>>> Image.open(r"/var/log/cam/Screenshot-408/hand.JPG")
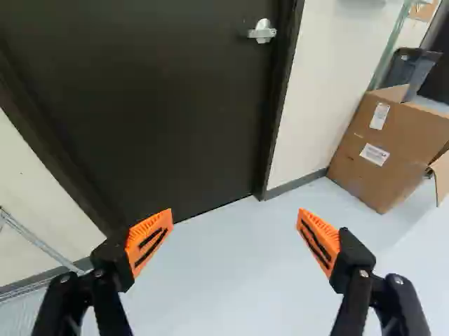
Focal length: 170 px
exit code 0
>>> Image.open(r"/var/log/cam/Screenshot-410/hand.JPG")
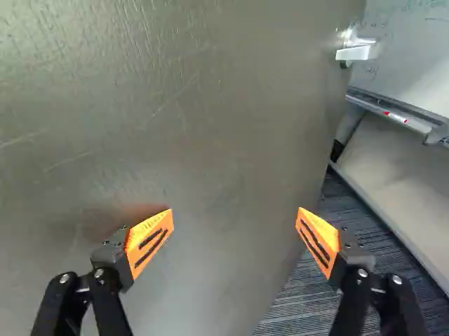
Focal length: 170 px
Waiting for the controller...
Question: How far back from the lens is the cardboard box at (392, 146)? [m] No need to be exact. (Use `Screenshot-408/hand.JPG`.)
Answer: 0.99 metres

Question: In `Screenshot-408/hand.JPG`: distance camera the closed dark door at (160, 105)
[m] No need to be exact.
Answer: 0.70 metres

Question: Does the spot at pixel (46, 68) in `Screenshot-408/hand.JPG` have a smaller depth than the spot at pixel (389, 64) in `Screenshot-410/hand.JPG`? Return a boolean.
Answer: true

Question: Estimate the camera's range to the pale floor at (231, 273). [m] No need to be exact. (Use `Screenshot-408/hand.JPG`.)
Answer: 0.89 metres

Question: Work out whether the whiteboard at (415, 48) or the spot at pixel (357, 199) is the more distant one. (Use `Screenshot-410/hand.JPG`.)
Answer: the spot at pixel (357, 199)

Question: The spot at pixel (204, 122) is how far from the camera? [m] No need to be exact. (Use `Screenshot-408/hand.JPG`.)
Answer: 0.81 metres

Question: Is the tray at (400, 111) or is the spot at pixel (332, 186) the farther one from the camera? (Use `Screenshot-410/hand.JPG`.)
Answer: the spot at pixel (332, 186)

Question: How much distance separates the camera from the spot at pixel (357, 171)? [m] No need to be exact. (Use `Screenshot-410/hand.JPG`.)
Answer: 1.24 metres

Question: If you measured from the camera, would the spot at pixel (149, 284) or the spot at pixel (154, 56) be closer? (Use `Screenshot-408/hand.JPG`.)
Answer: the spot at pixel (154, 56)

